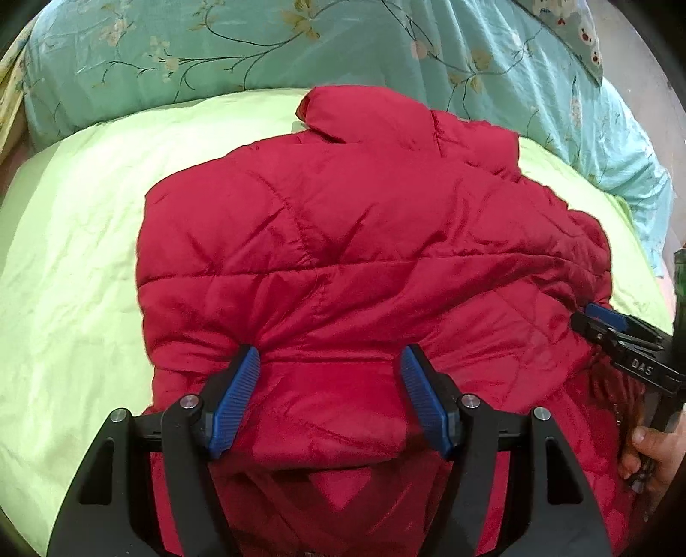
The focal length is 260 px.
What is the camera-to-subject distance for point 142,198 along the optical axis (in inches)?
7.57

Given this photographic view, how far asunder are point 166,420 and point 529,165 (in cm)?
50.4

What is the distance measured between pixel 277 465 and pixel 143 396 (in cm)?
9.7

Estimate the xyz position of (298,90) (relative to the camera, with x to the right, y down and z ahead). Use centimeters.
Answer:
(-4.3, -24.8, 27.6)

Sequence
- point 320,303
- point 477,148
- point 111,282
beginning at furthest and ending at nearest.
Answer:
1. point 477,148
2. point 111,282
3. point 320,303

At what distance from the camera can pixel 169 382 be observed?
0.105m

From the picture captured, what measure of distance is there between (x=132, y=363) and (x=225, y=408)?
11.1 cm

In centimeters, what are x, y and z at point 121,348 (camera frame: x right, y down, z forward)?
(-14.2, 4.4, 13.3)

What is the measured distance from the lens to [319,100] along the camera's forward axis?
199 millimetres

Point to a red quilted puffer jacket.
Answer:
(365, 256)

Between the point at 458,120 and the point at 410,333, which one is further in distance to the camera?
the point at 458,120

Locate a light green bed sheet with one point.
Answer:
(77, 256)

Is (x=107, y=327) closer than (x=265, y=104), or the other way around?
(x=107, y=327)

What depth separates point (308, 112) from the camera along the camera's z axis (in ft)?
0.674

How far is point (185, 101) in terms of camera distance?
10.25 inches

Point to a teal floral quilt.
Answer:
(343, 46)

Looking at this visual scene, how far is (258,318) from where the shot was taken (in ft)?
0.398

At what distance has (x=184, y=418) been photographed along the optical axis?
0.063 m

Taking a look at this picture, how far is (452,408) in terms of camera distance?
0.230 ft

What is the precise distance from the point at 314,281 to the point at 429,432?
0.270ft
